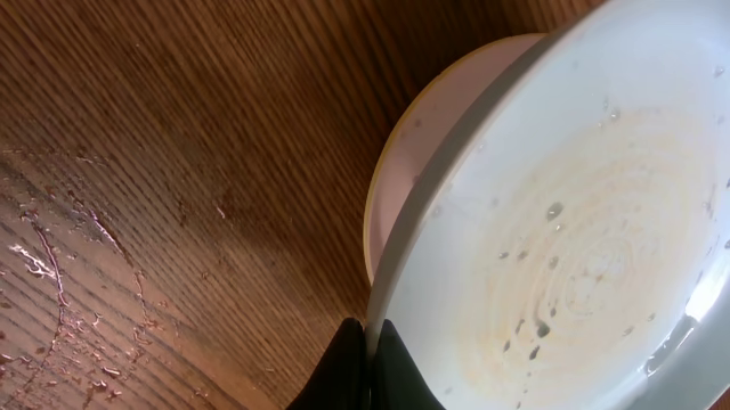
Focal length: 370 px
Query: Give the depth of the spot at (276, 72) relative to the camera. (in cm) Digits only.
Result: 16.4
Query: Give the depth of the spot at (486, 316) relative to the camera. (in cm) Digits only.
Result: 11.1
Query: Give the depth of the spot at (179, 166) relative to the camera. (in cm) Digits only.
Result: 16.2
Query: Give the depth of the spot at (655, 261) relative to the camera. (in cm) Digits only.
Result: 13.5
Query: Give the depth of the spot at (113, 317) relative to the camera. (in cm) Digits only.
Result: 17.1
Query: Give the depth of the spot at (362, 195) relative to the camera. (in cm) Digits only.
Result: 19.2
